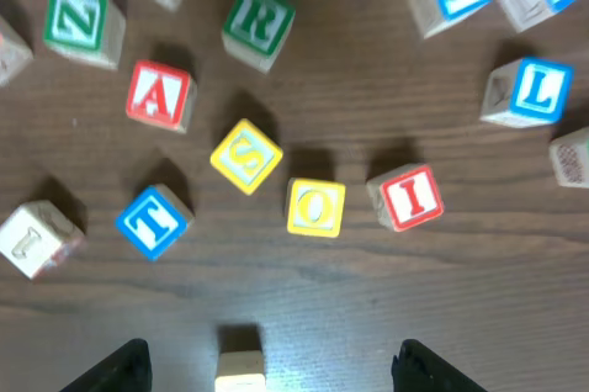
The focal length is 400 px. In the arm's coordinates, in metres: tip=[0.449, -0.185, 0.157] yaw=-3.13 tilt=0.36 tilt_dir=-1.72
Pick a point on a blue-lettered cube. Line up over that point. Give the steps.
Blue-lettered cube: pixel (155, 221)
Going straight down, the gripper lands at: (251, 250)
Error right in the image ~ -0.054 m
Error up in the image ~ 0.022 m
Image right, in the arm's axes = (cos(yaw), sin(yaw)) = (cos(-3.13), sin(-3.13)) = (-1.000, -0.012)
Image up, in the arm's axes = (-sin(yaw), cos(yaw)) = (0.012, -1.000)
Move = error right * image right + error up * image up = -0.054 * (-1.000, -0.012) + 0.022 * (0.012, -1.000) = (0.054, -0.021) m
Target = tip + move = (0.449, -0.185) + (0.054, -0.021) = (0.503, -0.206) m
Distance to move = sqrt(0.054**2 + (-0.021)**2) = 0.058 m
Lined up before moving (within 0.02 m)? 0.058 >= 0.02, so no
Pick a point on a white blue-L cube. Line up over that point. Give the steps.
White blue-L cube: pixel (436, 22)
Going straight down, the gripper lands at: (251, 250)
Error right in the image ~ 0.102 m
Error up in the image ~ 0.134 m
Image right, in the arm's axes = (cos(yaw), sin(yaw)) = (cos(-3.13), sin(-3.13)) = (-1.000, -0.012)
Image up, in the arm's axes = (-sin(yaw), cos(yaw)) = (0.012, -1.000)
Move = error right * image right + error up * image up = 0.102 * (-1.000, -0.012) + 0.134 * (0.012, -1.000) = (-0.100, -0.135) m
Target = tip + move = (0.449, -0.185) + (-0.100, -0.135) = (0.349, -0.320) m
Distance to move = sqrt((-0.100)**2 + (-0.135)**2) = 0.168 m
Lined up before moving (within 0.02 m)? 0.168 >= 0.02, so no
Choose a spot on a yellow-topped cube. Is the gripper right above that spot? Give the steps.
Yellow-topped cube: pixel (248, 155)
Going straight down, the gripper lands at: (251, 250)
Error right in the image ~ -0.002 m
Error up in the image ~ 0.058 m
Image right, in the arm's axes = (cos(yaw), sin(yaw)) = (cos(-3.13), sin(-3.13)) = (-1.000, -0.012)
Image up, in the arm's axes = (-sin(yaw), cos(yaw)) = (0.012, -1.000)
Move = error right * image right + error up * image up = -0.002 * (-1.000, -0.012) + 0.058 * (0.012, -1.000) = (0.003, -0.058) m
Target = tip + move = (0.449, -0.185) + (0.003, -0.058) = (0.452, -0.243) m
Distance to move = sqrt(0.003**2 + (-0.058)**2) = 0.058 m
Lined up (within 0.02 m)? 0.058 >= 0.02, so no
